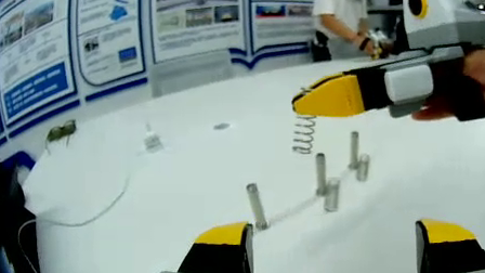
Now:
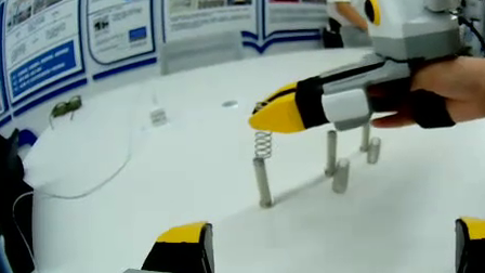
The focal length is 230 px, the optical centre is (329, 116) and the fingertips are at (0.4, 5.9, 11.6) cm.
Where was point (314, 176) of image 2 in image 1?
[306, 197]
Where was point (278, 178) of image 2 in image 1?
[271, 202]
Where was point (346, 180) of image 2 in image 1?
[337, 198]
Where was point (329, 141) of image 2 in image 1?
[318, 163]
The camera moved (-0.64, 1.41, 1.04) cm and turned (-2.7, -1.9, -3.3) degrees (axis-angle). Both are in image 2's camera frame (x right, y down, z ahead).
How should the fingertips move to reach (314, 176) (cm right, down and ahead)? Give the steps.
In image 1: (306, 197)
Lens distortion: small
Without the rotation = (306, 197) rotated by (2.7, 1.9, 3.3) degrees = (310, 184)
Disparity in y = 184 - 176 = 8 px, too small to triangulate
Depth by eye: about 27.9 cm
Right of the camera: about -1.9 cm
Down from the camera: about 7.5 cm
Offset = (right, down, depth) - fingertips = (-1.9, 7.5, 27.9) - (0.4, 5.9, 11.6) = (-2.3, 1.6, 16.3) cm
Between the fingers? no
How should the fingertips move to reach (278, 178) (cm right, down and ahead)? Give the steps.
In image 1: (271, 202)
Lens distortion: small
Without the rotation = (271, 202) rotated by (2.7, 1.9, 3.3) degrees = (275, 186)
Disparity in y = 186 - 178 = 8 px, too small to triangulate
Depth by eye: about 27.1 cm
Right of the camera: about -6.3 cm
Down from the camera: about 7.6 cm
Offset = (right, down, depth) - fingertips = (-6.3, 7.6, 27.1) - (0.4, 5.9, 11.6) = (-6.7, 1.7, 15.5) cm
Between the fingers? no
